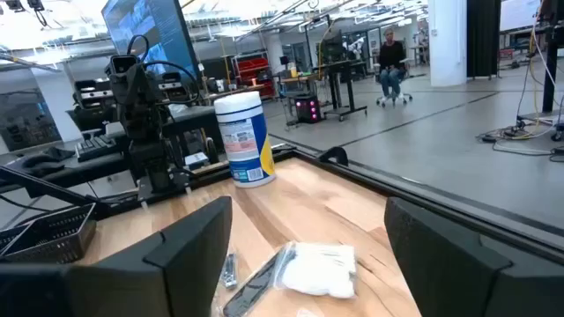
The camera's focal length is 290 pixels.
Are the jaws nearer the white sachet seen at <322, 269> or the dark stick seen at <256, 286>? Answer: The white sachet
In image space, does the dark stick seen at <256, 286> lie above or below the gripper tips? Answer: Below
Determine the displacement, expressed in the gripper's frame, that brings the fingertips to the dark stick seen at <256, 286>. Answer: 0.045 m left, 0.221 m down, 0.186 m forward
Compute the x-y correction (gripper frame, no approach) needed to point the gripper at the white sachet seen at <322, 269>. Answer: 0.035 m right, 0.182 m down
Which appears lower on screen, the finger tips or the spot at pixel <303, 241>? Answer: The spot at pixel <303, 241>
